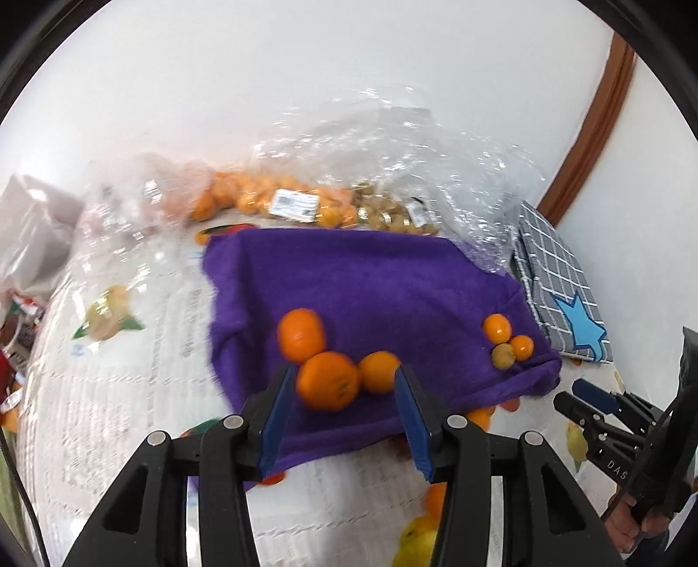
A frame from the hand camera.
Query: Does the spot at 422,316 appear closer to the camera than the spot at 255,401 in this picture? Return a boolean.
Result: false
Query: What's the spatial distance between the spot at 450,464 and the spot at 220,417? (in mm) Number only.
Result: 165
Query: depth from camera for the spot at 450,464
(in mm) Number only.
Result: 64
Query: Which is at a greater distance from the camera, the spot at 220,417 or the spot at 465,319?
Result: spot at 465,319
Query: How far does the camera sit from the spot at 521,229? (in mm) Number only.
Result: 381
